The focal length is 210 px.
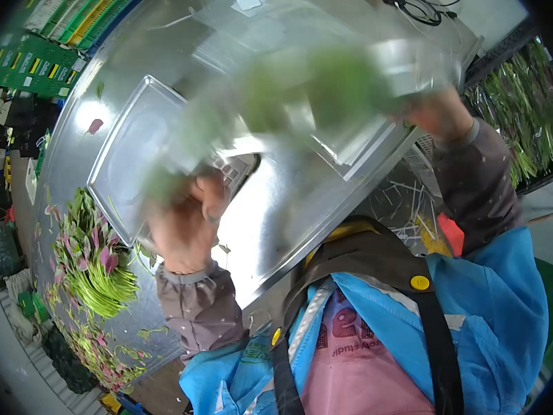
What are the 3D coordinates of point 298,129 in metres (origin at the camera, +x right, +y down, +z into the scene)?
(0.049, -0.170, 0.441)

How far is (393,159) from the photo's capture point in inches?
15.80

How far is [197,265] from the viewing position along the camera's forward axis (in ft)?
0.660

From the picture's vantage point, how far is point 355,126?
42.6 centimetres

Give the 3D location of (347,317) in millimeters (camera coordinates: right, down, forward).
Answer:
(77, 116, 196)

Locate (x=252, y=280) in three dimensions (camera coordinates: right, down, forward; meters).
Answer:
(-0.057, 0.179, 0.495)

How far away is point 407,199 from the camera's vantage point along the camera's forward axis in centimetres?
115.5

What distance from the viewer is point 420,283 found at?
7.30 inches

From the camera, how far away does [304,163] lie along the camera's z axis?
0.457 m

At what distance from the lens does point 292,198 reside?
1.535 ft

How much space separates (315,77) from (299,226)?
344 millimetres

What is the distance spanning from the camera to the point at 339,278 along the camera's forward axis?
23.9 centimetres

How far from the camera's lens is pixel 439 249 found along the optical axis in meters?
1.123

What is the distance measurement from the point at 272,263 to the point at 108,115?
72.6 cm
